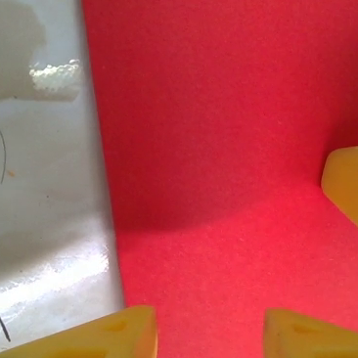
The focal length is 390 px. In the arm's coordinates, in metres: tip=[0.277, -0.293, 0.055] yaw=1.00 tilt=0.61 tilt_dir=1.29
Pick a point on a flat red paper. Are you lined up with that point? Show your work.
Flat red paper: at (234, 123)
Spot straight below the gripper: (143, 261)
Error right in the picture: about 0.032 m
Error up in the picture: about 0.043 m
Picture right, in the arm's axes = (cos(yaw), sin(yaw)) = (cos(1.00), sin(1.00)) = (0.540, 0.841)
Picture up, in the arm's axes = (-sin(yaw), cos(yaw)) = (-0.841, 0.540)
Move = error right * picture right + error up * picture up = 0.032 * (0.540, 0.841) + 0.043 * (-0.841, 0.540) = (-0.019, 0.050) m
Target = tip + move = (0.277, -0.293) + (-0.019, 0.050) = (0.258, -0.243) m
Distance to move = sqrt((-0.019)^2 + 0.050^2) = 0.053 m
Lined up (within 0.02 m)? 0.053 >= 0.02, so no
